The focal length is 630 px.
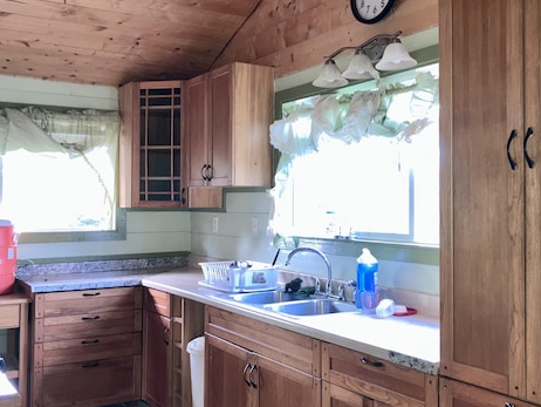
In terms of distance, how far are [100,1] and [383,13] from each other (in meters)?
1.70

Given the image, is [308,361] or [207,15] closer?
[308,361]

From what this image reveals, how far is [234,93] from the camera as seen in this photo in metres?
3.66

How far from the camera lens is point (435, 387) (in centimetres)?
192

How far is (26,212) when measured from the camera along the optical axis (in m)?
4.29

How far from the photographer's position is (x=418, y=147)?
283cm

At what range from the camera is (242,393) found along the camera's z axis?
291cm

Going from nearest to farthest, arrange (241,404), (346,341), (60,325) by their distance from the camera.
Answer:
(346,341) → (241,404) → (60,325)

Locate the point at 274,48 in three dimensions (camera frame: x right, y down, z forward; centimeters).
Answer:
(3, -93, 377)

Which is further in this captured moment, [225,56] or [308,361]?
[225,56]

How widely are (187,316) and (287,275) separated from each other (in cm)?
60

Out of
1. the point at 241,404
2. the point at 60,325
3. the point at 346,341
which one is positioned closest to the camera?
the point at 346,341

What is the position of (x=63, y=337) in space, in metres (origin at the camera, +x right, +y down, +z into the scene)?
(-1.24, 0.80, 3.79)

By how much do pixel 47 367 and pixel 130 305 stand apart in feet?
1.97

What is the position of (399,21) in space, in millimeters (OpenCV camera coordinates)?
(588, -825, 2830)

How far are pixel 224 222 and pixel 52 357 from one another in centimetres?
138

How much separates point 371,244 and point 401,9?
1.09 metres

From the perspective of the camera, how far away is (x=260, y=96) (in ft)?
12.2

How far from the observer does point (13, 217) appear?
4.24m

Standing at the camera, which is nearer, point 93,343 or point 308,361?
point 308,361

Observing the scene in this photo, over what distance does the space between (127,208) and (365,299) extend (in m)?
2.28

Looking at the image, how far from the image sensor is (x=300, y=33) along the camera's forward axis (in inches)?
139

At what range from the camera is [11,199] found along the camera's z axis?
4232mm
